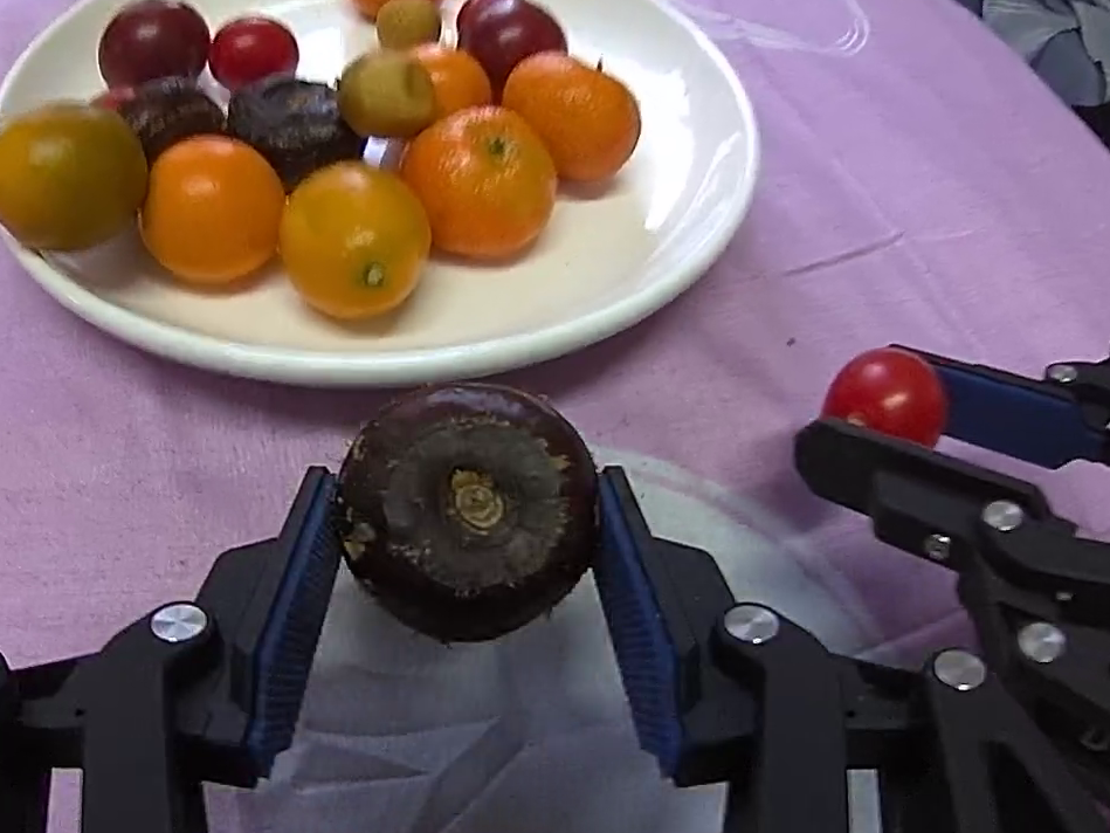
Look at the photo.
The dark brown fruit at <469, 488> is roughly 4.0 centimeters across.
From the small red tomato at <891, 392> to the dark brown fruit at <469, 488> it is 8.7 centimeters.
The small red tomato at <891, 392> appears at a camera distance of 12.5 centimeters.
